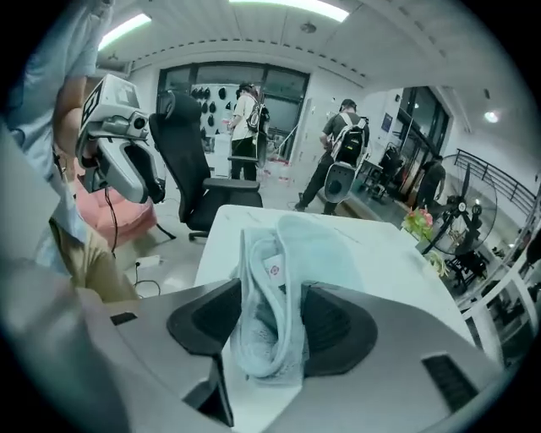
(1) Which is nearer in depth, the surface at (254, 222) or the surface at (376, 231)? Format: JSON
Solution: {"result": "surface at (254, 222)"}
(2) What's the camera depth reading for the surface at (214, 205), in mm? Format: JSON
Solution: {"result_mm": 848}
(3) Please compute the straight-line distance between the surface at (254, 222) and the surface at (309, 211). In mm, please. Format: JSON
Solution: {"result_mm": 1785}
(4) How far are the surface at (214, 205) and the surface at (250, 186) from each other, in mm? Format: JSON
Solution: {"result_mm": 466}
